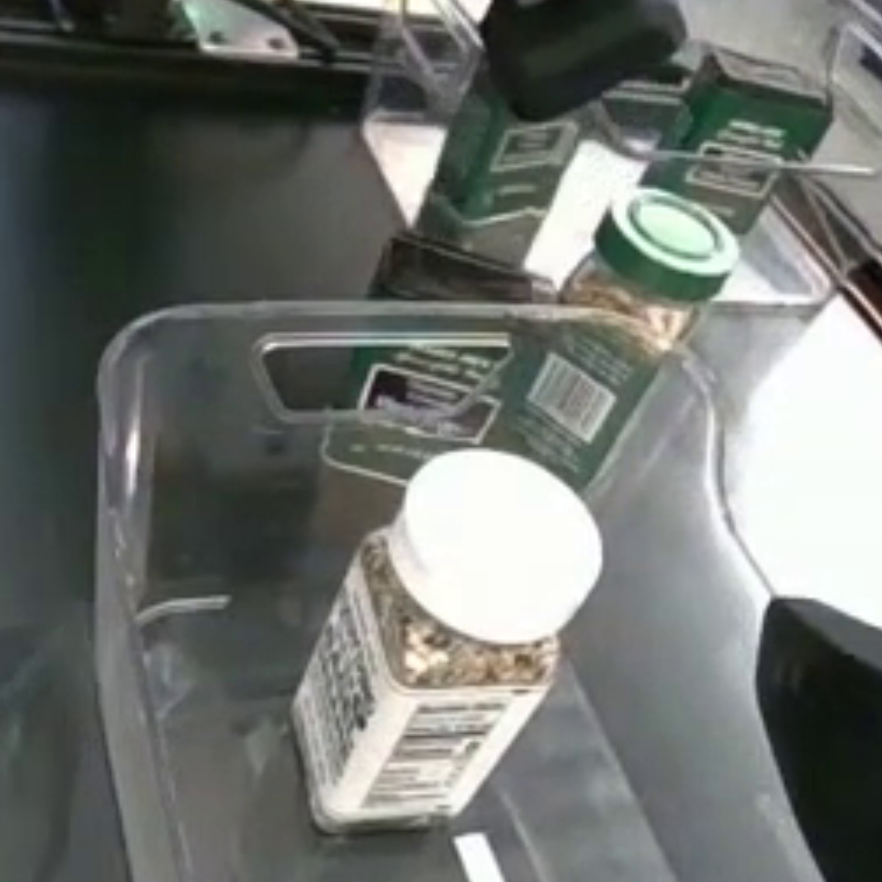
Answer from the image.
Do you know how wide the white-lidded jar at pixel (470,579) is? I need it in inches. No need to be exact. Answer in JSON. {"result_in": 2}
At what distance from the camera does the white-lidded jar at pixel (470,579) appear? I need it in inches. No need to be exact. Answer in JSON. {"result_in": 9}
